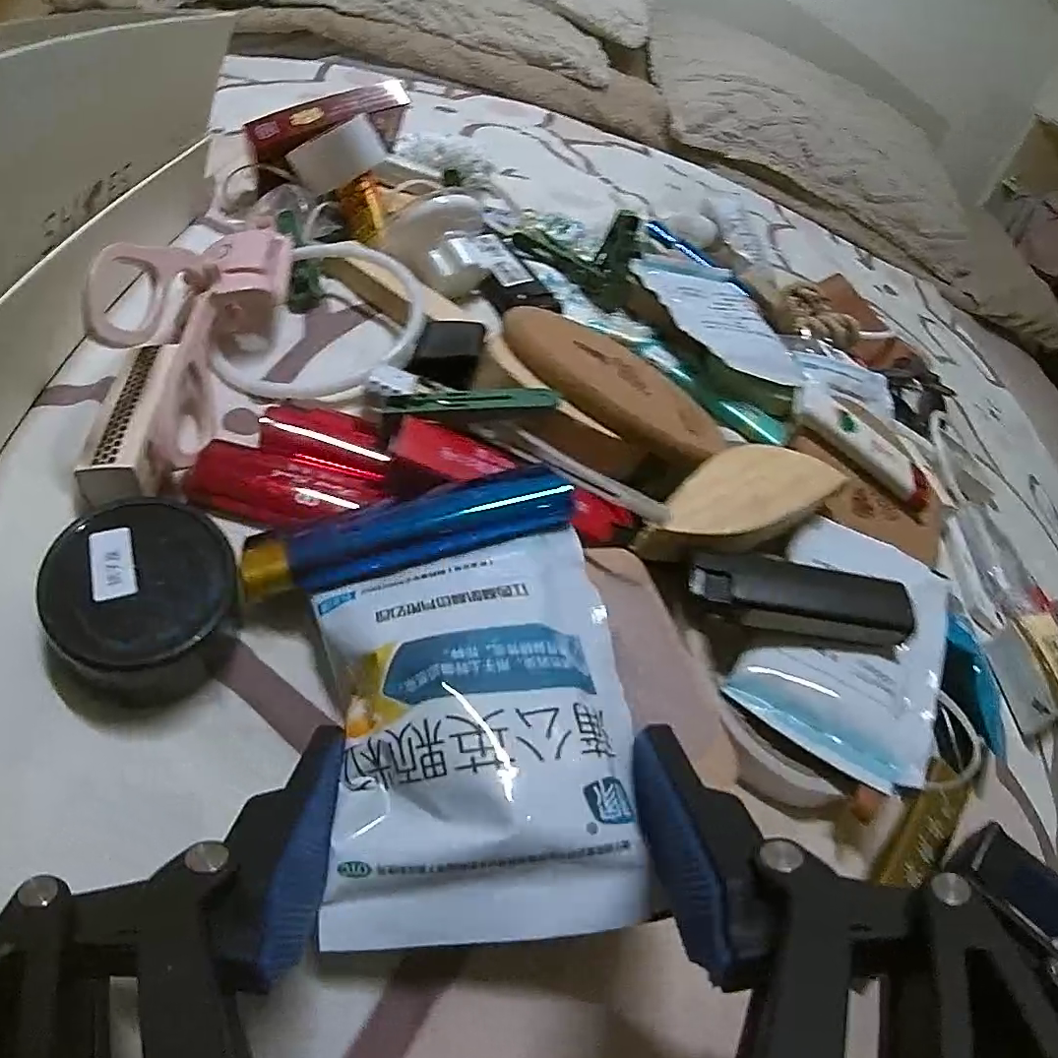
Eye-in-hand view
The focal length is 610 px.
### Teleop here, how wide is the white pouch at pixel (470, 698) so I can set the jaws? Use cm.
6

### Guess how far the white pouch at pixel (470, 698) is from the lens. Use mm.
108

